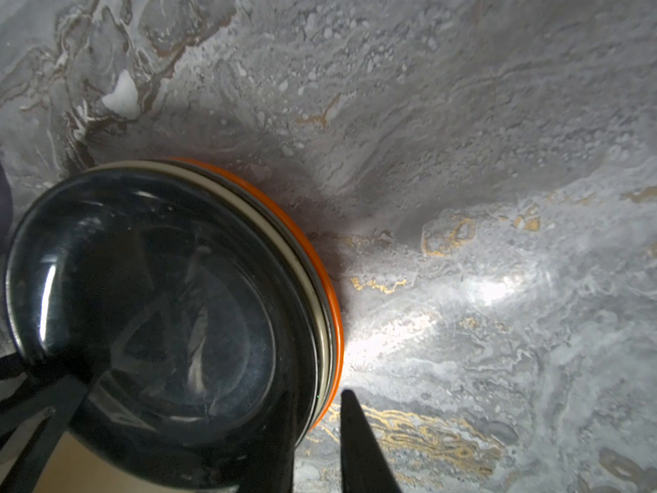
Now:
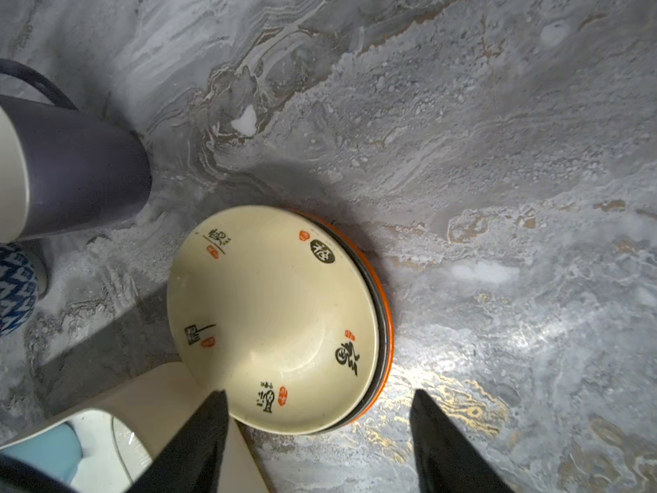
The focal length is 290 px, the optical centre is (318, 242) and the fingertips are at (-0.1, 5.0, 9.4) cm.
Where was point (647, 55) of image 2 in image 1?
out of view
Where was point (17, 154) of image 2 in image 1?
out of view
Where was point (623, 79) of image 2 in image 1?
out of view
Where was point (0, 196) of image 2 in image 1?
out of view
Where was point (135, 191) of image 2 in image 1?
out of view
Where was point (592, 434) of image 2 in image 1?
[602, 470]
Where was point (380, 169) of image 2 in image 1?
[324, 158]
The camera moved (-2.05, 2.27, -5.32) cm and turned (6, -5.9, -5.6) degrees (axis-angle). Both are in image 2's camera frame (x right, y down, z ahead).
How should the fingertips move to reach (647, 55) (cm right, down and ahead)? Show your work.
Same point in image 1: out of view, so can't triangulate
Depth by eye ≈ 12.8 cm
Right of the camera ≈ 14.6 cm
Down from the camera ≈ -7.7 cm
Offset = (right, down, depth) − fingertips = (14.6, -7.7, 12.8) − (-0.1, 5.0, 9.4) = (14.7, -12.7, 3.4) cm
Between the fingers? no
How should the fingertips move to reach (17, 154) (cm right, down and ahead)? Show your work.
Same point in image 1: out of view, so can't triangulate
Depth by eye ≈ 16.5 cm
Right of the camera ≈ -17.1 cm
Down from the camera ≈ -4.7 cm
Offset = (right, down, depth) − fingertips = (-17.1, -4.7, 16.5) − (-0.1, 5.0, 9.4) = (-17.0, -9.7, 7.1) cm
Between the fingers? no
